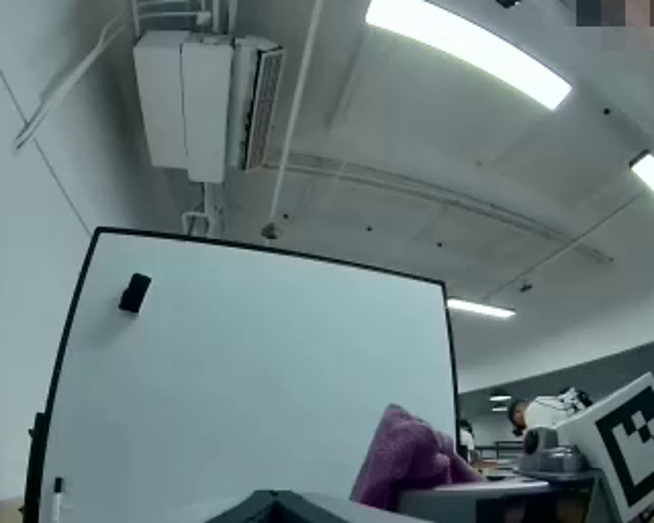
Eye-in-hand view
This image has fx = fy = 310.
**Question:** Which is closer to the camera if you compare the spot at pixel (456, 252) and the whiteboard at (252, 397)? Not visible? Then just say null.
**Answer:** the whiteboard at (252, 397)

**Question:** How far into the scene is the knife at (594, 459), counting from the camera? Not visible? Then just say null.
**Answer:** null

